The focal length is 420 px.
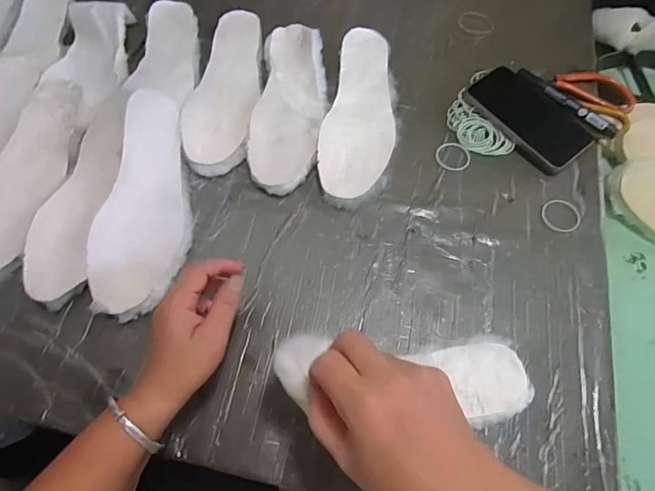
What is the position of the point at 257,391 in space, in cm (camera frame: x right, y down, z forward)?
(-6.9, 14.4, 41.3)

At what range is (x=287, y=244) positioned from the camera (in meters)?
0.48

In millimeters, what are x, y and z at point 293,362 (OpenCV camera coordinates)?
(-25, 86, 308)

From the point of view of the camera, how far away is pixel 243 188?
50.9 centimetres

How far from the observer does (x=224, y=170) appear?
0.51 metres

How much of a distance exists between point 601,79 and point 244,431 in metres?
0.62

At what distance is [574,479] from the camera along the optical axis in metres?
0.38

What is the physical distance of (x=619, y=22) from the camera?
0.61 metres

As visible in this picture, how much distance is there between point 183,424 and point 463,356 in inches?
10.95

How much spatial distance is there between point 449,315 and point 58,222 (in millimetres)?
440

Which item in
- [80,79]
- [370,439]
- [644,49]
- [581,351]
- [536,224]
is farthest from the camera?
[644,49]

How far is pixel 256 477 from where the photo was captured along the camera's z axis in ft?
1.25

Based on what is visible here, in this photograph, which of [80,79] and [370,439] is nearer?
[370,439]

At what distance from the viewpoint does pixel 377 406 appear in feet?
0.75

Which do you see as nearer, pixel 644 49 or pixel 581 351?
pixel 581 351

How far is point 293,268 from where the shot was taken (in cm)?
46.9

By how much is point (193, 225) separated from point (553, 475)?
44.1cm

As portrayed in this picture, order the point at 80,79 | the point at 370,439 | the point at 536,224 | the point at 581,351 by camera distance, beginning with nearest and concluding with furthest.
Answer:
1. the point at 370,439
2. the point at 581,351
3. the point at 536,224
4. the point at 80,79

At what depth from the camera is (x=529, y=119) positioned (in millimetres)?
520

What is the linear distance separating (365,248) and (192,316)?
21.1cm

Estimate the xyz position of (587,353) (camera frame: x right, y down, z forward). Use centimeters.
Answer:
(26.2, 10.9, 42.2)

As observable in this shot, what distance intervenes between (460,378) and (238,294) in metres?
0.22

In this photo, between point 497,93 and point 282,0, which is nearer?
point 497,93
